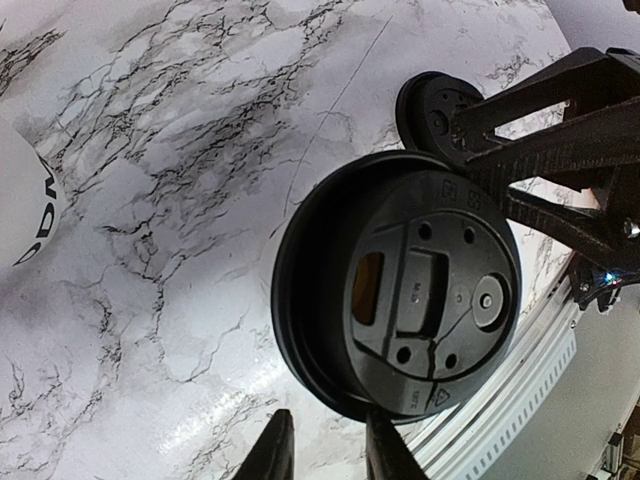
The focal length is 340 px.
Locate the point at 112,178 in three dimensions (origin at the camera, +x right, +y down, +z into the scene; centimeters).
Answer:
(-11.9, -3.8, 16.0)

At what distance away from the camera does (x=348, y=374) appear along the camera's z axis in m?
0.08

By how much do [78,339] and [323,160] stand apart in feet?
0.60

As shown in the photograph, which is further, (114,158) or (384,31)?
(384,31)

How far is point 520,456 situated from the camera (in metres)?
0.30

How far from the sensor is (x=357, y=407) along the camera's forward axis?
0.09 metres

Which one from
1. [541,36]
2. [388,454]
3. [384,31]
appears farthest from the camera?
[541,36]

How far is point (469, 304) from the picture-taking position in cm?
9.3

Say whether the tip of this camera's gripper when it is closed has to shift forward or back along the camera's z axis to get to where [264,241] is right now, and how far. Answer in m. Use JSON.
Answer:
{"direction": "forward", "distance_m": 0.099}

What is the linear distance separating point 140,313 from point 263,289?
73 millimetres

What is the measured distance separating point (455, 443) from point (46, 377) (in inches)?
12.64

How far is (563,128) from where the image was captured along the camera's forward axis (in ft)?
0.26

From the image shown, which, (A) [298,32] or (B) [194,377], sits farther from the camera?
(A) [298,32]

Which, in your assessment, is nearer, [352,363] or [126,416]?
[352,363]

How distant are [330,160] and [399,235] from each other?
0.446ft

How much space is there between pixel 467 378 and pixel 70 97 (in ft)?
0.79

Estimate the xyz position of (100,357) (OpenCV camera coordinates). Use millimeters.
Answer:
(-129, 63, 156)

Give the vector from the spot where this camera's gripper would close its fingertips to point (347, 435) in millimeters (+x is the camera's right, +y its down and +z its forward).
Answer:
(14, 80, 120)

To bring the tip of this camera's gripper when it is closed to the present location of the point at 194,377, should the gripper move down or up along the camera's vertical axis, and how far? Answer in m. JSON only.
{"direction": "down", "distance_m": 0.023}

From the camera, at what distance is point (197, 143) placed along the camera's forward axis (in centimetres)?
17.7

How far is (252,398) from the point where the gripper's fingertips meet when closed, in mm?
114

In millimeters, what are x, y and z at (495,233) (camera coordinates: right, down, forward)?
(53, -4, 96)

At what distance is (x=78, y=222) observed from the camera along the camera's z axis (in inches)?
6.00

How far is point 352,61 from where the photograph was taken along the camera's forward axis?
0.21 m

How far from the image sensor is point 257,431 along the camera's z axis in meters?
0.19

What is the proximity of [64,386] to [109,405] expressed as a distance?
0.03 meters

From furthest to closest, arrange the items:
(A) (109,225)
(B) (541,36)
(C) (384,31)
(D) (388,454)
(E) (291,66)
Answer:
1. (B) (541,36)
2. (C) (384,31)
3. (E) (291,66)
4. (A) (109,225)
5. (D) (388,454)
